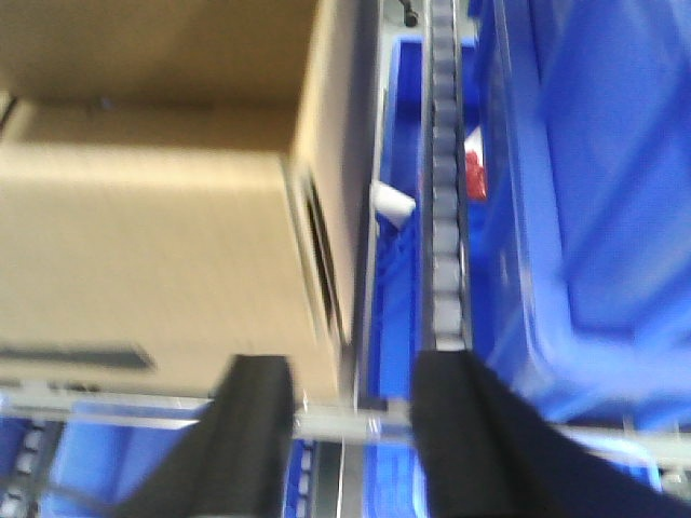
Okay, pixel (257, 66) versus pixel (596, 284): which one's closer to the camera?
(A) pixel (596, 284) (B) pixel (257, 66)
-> (A)
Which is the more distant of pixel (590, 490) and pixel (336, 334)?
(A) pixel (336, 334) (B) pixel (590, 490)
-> (A)
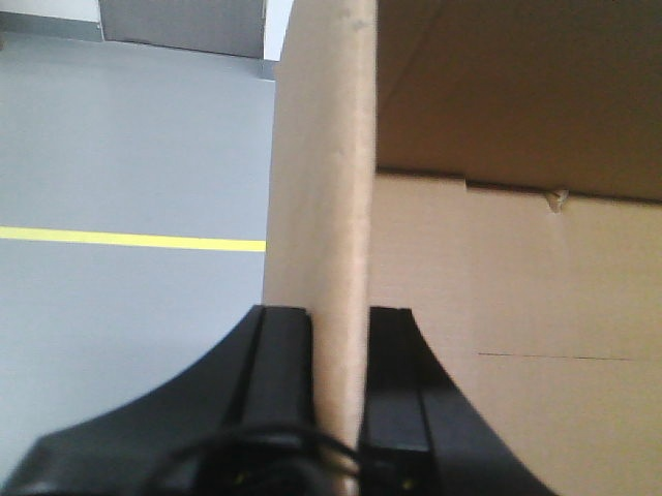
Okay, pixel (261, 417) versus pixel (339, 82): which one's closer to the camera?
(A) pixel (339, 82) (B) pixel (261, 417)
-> (B)
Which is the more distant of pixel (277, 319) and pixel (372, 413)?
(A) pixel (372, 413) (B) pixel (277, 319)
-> (B)
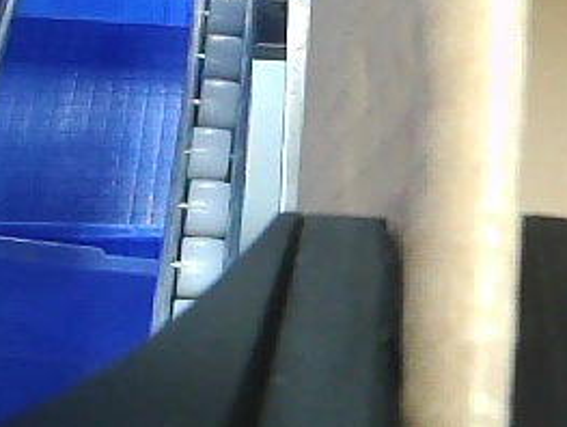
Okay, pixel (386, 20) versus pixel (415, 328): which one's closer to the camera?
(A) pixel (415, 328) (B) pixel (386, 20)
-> (A)
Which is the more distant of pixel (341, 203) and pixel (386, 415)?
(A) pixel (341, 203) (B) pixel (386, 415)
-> (A)
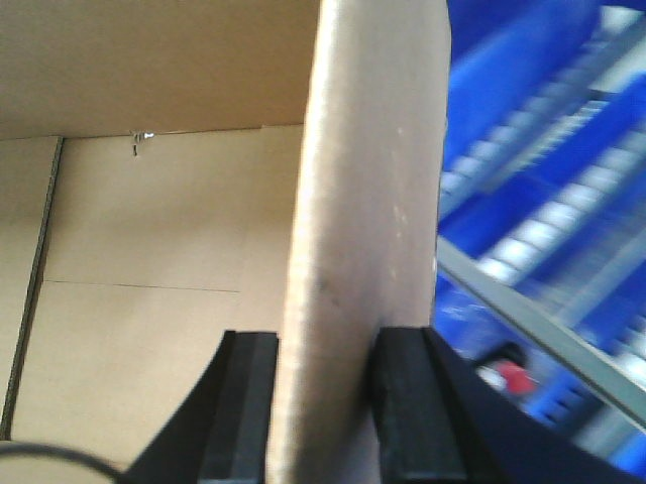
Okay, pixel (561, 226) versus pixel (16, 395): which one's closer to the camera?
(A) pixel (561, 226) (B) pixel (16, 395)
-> (B)
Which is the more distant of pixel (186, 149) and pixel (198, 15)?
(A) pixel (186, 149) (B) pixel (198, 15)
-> (A)
